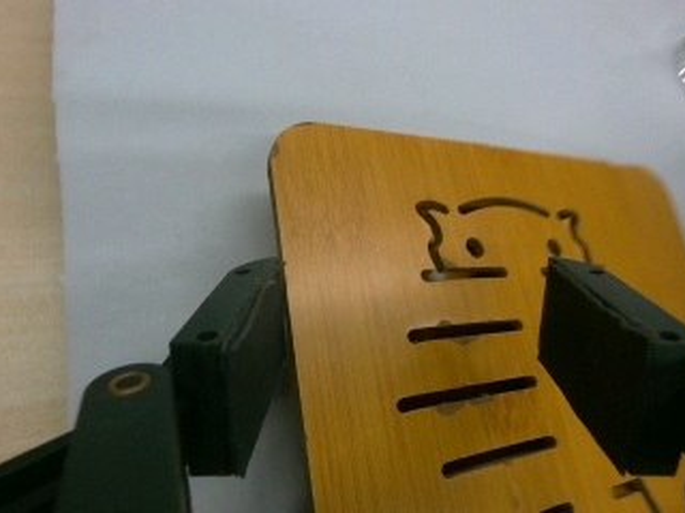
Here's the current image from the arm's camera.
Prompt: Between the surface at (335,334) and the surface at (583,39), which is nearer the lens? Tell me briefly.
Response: That would be the surface at (335,334).

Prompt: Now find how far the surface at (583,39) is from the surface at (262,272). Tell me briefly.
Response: roughly 21.4 cm

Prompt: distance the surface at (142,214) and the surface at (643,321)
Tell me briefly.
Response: 11.8 cm

